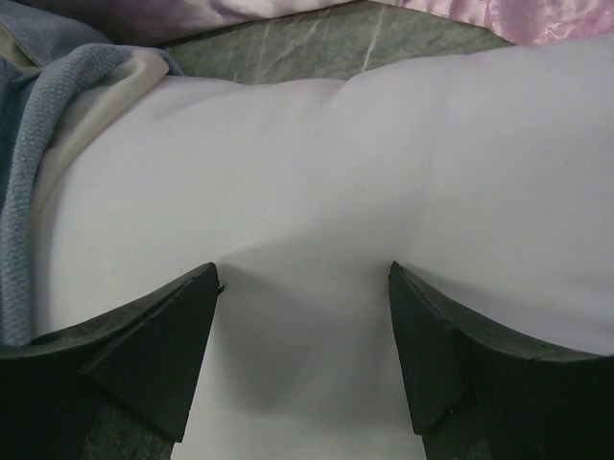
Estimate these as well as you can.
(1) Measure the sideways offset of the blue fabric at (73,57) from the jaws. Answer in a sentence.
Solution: Lining my fingers up with the blue fabric at (73,57) takes a sideways move of 0.130m left.
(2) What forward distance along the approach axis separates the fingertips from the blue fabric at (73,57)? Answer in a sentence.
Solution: The forward distance from the fingertips along the tool axis to the blue fabric at (73,57) is 0.124m.
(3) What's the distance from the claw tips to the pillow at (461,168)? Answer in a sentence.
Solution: The Euclidean distance from the gripper fingertips to the pillow at (461,168) is 0.073m.
